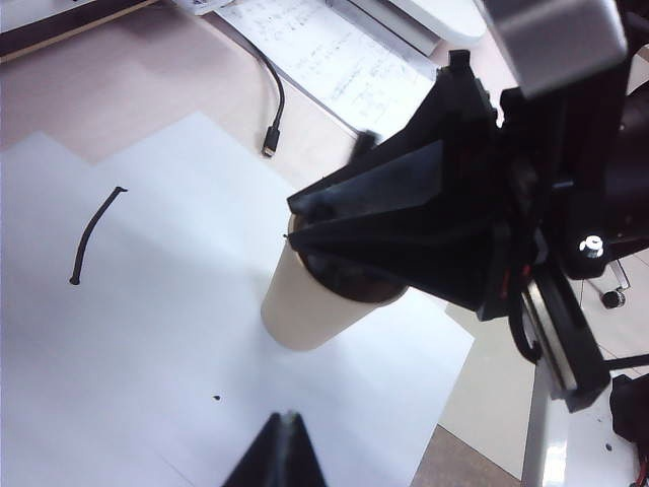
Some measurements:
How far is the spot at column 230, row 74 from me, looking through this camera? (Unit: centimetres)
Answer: 42.9
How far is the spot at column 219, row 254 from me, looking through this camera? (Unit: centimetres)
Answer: 32.3
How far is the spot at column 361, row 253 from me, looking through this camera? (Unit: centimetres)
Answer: 18.7
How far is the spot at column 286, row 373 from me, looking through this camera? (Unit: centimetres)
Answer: 29.5
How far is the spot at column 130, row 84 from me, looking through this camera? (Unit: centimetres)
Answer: 37.4
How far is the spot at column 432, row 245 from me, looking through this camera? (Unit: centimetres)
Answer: 16.5
